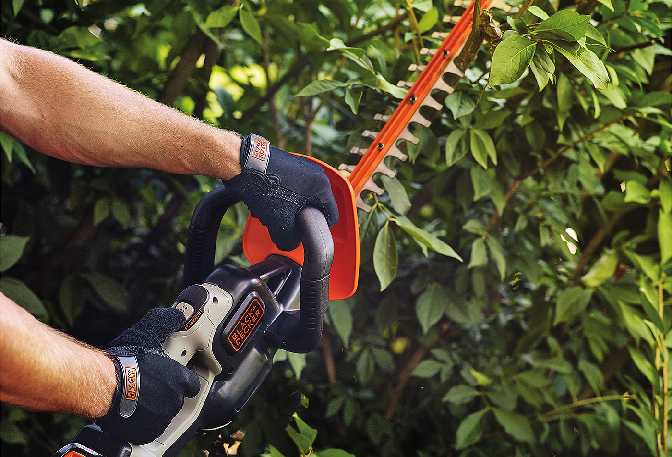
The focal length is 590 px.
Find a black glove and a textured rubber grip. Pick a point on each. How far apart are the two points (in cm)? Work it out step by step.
Black glove: at (146, 379), depth ~ 59.6 cm
Textured rubber grip: at (310, 287), depth ~ 65.6 cm
Offset across the image ~ 18.4 cm
Depth offset = 65.6 - 59.6 = 6.0 cm
Straight-line distance = sqrt(offset across the image**2 + depth offset**2) = sqrt(18.4**2 + 6.0**2) = 19.4 cm
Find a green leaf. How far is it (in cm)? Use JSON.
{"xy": [426, 238], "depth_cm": 78.4}
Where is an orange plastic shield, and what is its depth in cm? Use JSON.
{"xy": [339, 234], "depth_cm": 72.8}
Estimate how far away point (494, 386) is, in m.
1.054
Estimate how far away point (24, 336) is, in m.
0.521
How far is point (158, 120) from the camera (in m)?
0.684
